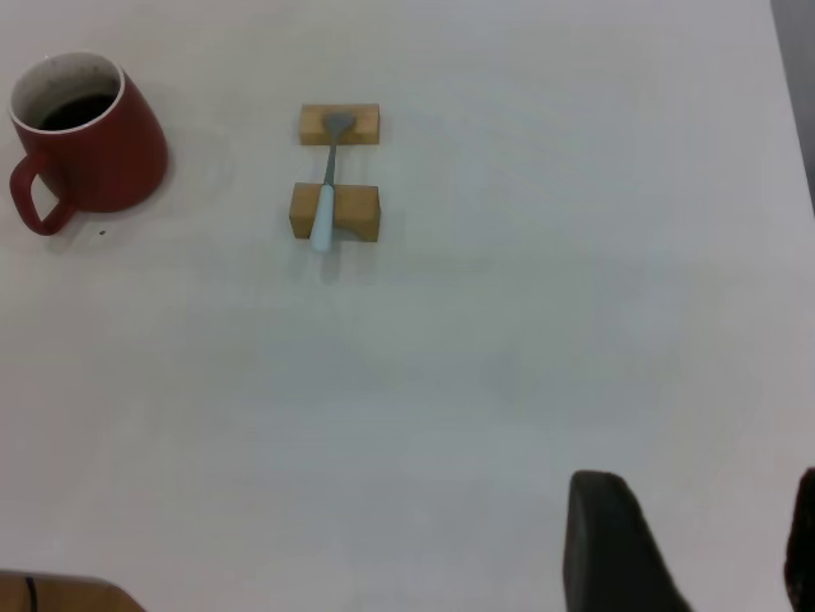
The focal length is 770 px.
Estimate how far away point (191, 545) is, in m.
0.452
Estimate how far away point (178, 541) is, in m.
0.454
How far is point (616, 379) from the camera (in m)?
0.495
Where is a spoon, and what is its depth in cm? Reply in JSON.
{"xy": [325, 191], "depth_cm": 54.1}
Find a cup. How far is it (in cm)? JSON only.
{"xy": [89, 134], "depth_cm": 51.4}
